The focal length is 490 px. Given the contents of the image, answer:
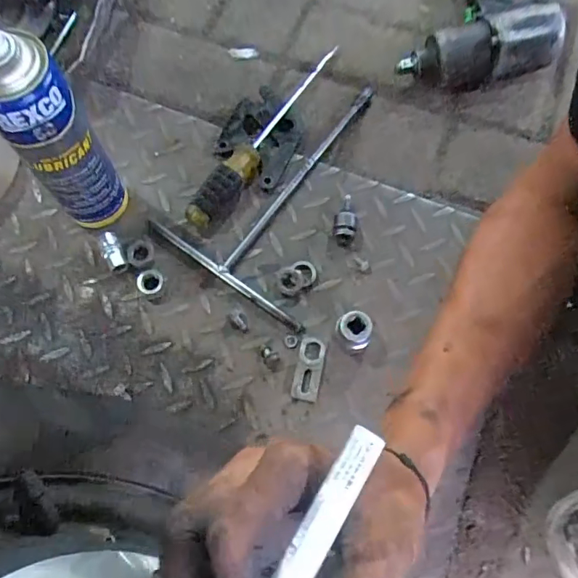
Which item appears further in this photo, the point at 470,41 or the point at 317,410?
the point at 470,41

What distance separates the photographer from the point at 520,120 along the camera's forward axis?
0.58 metres

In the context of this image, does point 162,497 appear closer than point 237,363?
Yes

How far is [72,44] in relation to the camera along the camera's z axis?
2.029 ft

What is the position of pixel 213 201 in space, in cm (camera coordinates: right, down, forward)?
(-7.8, -9.1, 51.1)

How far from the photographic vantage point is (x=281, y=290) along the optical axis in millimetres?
500

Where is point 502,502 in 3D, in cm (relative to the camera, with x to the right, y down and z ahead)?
(19.7, 19.7, 45.1)

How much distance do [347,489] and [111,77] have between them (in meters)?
0.56

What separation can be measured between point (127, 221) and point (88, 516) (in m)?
0.30

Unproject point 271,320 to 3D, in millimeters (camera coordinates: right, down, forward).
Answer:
(-17, 32, 491)

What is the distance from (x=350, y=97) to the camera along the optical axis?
59.3cm

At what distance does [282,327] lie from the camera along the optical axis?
489mm

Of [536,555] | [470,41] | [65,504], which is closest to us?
[65,504]

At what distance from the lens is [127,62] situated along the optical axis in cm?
59.3

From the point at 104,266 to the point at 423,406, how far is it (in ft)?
1.17

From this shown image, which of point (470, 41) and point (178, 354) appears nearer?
point (178, 354)

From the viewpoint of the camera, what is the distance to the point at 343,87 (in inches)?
23.33

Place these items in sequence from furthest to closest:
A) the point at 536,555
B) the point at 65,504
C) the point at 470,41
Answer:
the point at 470,41 → the point at 536,555 → the point at 65,504

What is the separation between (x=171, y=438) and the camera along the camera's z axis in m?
0.35

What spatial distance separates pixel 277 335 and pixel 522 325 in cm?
23.7

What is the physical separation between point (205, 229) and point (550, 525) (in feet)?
1.37

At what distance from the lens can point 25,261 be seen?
0.50 m

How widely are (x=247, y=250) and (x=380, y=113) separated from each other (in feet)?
0.76
